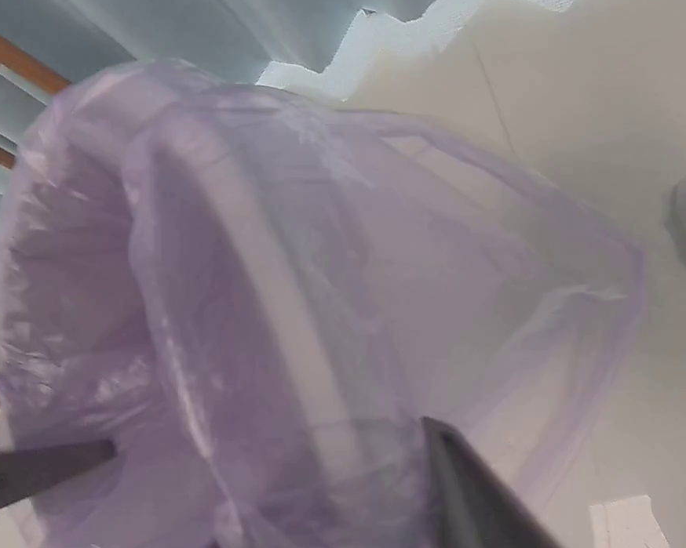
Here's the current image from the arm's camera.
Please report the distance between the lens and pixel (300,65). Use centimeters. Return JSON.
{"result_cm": 60.7}
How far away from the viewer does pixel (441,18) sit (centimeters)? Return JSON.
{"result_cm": 50.6}
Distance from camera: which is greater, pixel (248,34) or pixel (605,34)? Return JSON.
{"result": "pixel (248,34)"}
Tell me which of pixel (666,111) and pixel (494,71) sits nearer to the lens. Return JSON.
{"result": "pixel (666,111)"}
